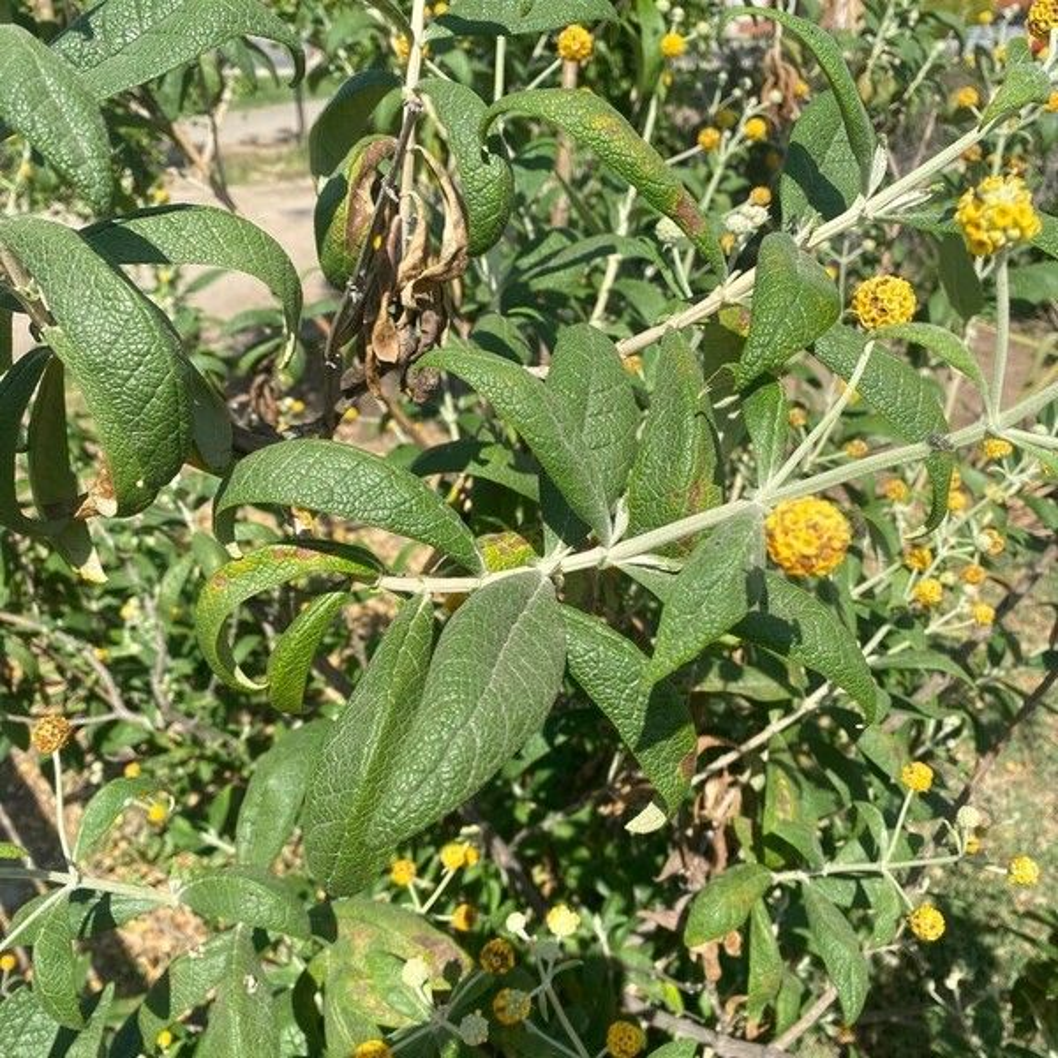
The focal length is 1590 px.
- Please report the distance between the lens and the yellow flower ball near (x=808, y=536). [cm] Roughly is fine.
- 36 centimeters.
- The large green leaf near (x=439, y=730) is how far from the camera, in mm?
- The large green leaf near (x=439, y=730) sits about 336 millimeters away.
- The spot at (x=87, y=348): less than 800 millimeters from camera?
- yes
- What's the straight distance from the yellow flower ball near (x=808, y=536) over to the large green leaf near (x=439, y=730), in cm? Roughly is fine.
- My estimate is 9 centimeters.
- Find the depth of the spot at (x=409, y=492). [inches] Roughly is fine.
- About 14 inches from the camera.
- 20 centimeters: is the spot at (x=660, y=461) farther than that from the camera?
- yes
